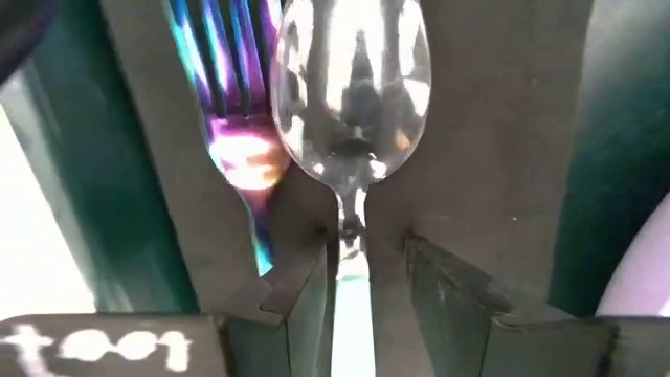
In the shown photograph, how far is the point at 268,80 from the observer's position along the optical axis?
0.290 feet

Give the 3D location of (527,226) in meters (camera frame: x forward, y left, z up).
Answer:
(0.112, -0.063, -0.012)

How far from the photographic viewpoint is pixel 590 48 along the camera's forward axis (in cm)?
9.6

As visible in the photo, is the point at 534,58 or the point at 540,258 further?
the point at 540,258

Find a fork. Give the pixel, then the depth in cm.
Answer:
[236, 95], 8.9 cm

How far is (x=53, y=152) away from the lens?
0.266ft

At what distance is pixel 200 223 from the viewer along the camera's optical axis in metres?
0.103

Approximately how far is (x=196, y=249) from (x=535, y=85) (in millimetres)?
113

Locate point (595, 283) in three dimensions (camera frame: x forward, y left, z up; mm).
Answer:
(125, -96, -34)

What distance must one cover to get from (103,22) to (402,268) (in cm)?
10.9

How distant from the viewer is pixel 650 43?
97 mm

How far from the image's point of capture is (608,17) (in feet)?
0.306

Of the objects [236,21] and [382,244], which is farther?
[382,244]

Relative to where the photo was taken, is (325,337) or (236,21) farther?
(325,337)

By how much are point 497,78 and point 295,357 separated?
88 millimetres

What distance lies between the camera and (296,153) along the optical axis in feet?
0.294

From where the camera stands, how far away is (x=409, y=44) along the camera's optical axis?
81mm

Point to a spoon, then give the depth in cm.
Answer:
[351,84], 8.3 cm

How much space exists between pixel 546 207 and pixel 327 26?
0.090 m
